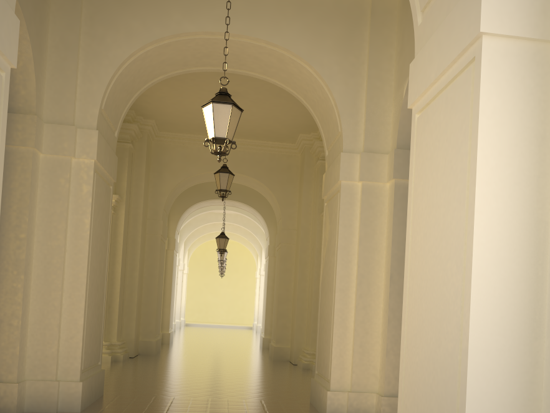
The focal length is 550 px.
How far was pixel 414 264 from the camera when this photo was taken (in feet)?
15.7

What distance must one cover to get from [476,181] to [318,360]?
5.84 m

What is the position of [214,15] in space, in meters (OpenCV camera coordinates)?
(-0.89, -2.77, 8.61)

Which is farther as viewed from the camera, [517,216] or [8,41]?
[8,41]

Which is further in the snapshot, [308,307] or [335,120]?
[308,307]

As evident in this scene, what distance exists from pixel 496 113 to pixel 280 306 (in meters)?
13.1

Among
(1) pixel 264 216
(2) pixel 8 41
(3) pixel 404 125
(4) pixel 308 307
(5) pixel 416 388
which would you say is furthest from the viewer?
(1) pixel 264 216

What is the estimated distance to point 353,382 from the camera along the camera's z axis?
305 inches

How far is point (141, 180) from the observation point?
15.6m

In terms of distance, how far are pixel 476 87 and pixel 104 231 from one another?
21.3 feet

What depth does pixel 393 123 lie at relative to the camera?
8402mm

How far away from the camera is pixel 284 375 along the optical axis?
12520 millimetres

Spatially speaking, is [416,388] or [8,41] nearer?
[416,388]

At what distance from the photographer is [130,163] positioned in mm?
15199

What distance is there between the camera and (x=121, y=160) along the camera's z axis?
14.9 meters

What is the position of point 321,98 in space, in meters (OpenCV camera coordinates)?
(0.75, -1.71, 9.12)

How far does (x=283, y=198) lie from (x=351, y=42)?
8.53 meters

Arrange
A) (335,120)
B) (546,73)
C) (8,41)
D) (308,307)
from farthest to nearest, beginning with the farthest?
1. (308,307)
2. (335,120)
3. (8,41)
4. (546,73)

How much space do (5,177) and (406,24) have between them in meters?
5.94

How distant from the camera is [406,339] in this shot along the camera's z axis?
4829 millimetres

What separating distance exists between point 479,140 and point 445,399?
1854mm

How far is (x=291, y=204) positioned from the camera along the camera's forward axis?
55.5 ft

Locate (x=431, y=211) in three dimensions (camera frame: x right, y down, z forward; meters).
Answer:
(1.29, 0.04, 4.52)
